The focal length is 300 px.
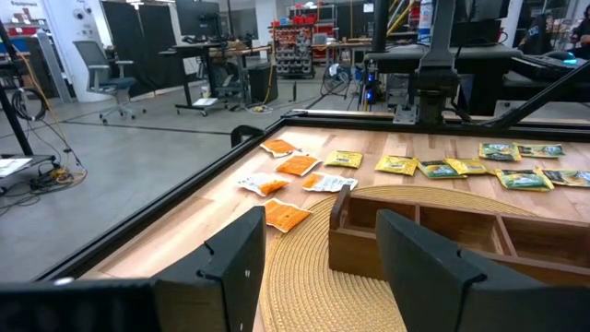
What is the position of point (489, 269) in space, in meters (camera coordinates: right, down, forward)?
(0.042, 0.022, 0.064)

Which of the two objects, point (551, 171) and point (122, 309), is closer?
point (122, 309)

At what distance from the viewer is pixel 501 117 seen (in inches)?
24.36

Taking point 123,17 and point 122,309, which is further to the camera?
point 123,17

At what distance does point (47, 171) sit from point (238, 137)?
2660mm

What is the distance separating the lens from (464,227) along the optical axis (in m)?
0.323

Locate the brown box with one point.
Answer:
(443, 231)

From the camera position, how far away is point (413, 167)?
0.513m

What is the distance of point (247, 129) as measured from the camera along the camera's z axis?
69.7 centimetres

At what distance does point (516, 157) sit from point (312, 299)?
46.5cm

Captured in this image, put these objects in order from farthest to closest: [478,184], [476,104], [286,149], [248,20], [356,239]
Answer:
[248,20] → [476,104] → [286,149] → [478,184] → [356,239]

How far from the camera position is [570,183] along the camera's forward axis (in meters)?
0.435

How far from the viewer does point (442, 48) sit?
2.017 feet

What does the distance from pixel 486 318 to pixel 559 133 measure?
28.06 inches

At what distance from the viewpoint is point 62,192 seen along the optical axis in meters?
2.166

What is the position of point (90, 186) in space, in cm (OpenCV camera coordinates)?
(-154.4, 13.7, 220.8)

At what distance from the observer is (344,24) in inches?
160.65

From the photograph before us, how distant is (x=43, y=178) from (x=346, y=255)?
2873 mm
